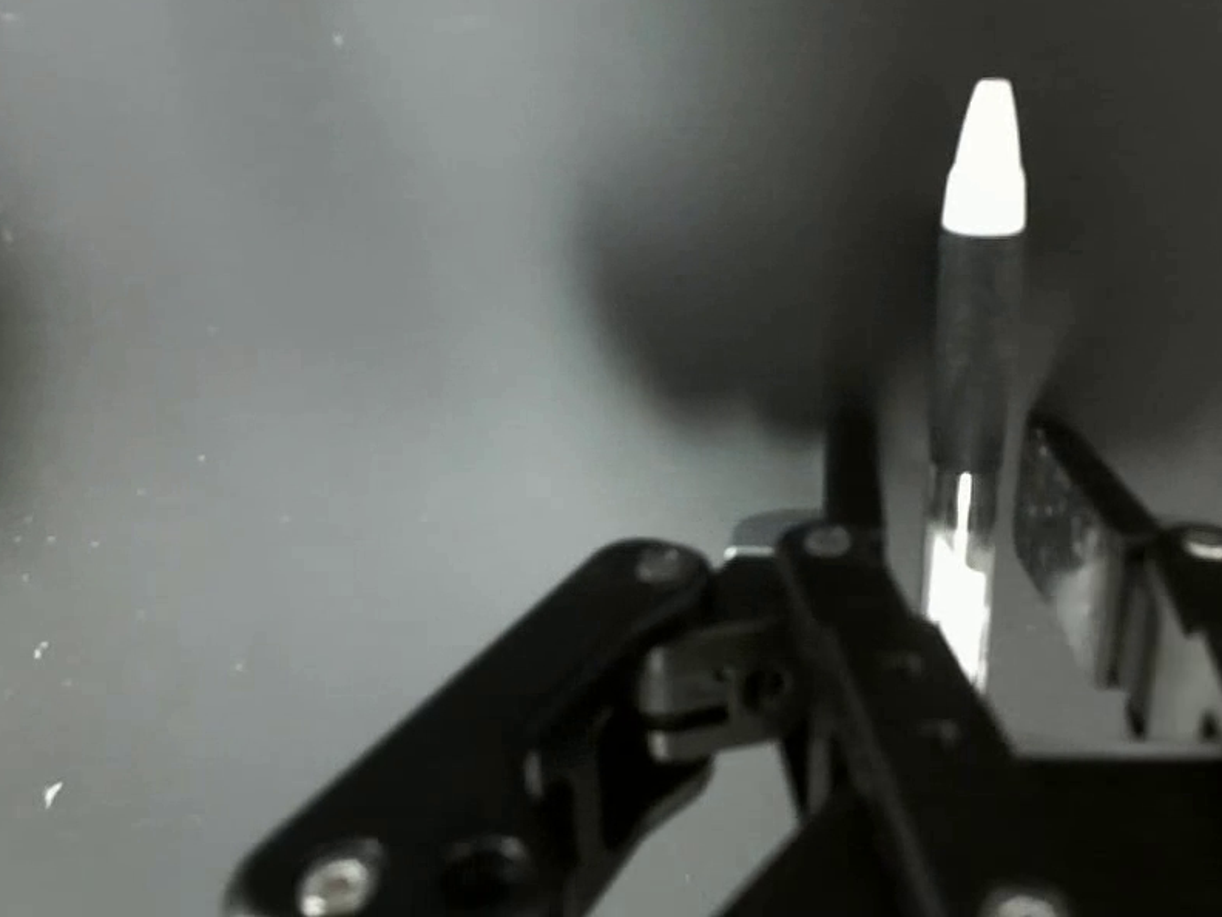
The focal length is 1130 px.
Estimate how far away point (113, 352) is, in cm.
16.5
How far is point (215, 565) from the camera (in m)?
0.179
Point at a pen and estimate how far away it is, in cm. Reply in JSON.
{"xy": [980, 346], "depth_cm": 16.6}
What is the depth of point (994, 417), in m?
0.170
